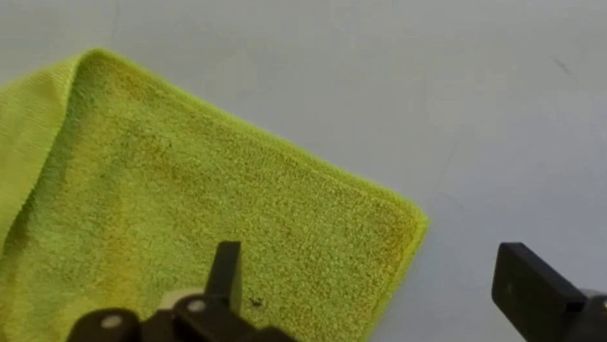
Query: From the camera, how far is the spot at pixel x=487, y=135?
Options: 13.2 centimetres | 66.5 centimetres | 38.8 centimetres | 22.6 centimetres
Result: 22.6 centimetres
Query: Depth reading at the spot at pixel x=589, y=259?
Options: 14.0 centimetres | 22.5 centimetres
Result: 22.5 centimetres
Query: Where along the depth axis is the spot at pixel x=129, y=67, counting from the camera?
Options: 48.2 centimetres | 11.7 centimetres | 97.9 centimetres | 23.7 centimetres
Result: 23.7 centimetres
Query: Find the depth of the spot at pixel x=137, y=114.
Options: 13.8 centimetres | 40.2 centimetres | 23.6 centimetres | 68.6 centimetres
Result: 23.6 centimetres
Query: What's the distance to the spot at pixel x=23, y=248 from the camera position?
Options: 186.4 centimetres | 94.3 centimetres | 24.2 centimetres | 47.7 centimetres
Result: 24.2 centimetres
Query: Depth estimate for the spot at pixel x=96, y=31, please.
Options: 17.0 centimetres | 33.5 centimetres | 23.9 centimetres
Result: 23.9 centimetres
Query: Can you tell how far the spot at pixel x=587, y=122 is from the camera?
Options: 22.3 centimetres | 14.3 centimetres
Result: 22.3 centimetres
